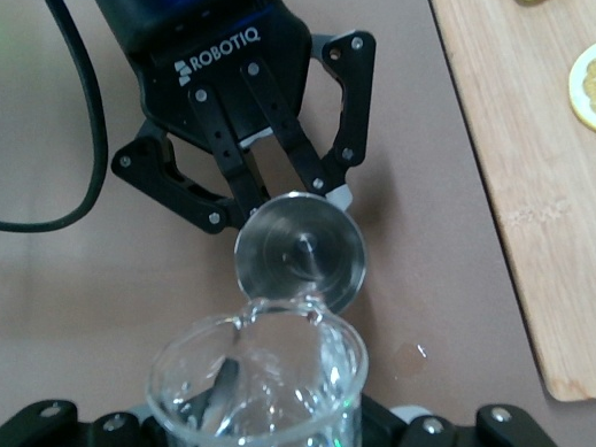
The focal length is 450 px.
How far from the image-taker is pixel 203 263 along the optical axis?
1.076 feet

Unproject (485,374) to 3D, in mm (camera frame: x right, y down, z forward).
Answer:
(101, 82, 236)

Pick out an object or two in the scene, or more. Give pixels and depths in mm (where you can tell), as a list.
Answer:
- jigger (300,254): 177 mm
- beaker (258,399)

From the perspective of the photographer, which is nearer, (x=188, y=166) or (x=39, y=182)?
(x=188, y=166)

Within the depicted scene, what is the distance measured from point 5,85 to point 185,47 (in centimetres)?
41.9

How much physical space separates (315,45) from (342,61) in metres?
0.01

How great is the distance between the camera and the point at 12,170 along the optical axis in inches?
17.61

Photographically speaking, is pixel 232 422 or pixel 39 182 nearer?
pixel 232 422

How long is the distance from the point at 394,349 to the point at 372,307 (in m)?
0.03

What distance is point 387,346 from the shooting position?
0.26m

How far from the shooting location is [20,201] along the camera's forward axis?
42.9cm

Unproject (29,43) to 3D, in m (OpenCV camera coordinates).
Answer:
(-0.292, -0.196, 0.491)

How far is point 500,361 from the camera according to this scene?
23.4 centimetres

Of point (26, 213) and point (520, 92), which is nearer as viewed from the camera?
point (520, 92)

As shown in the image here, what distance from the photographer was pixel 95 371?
0.34 meters

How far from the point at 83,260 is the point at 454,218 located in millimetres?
298

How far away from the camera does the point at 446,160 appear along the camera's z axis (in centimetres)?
27.3

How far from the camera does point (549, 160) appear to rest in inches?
9.09
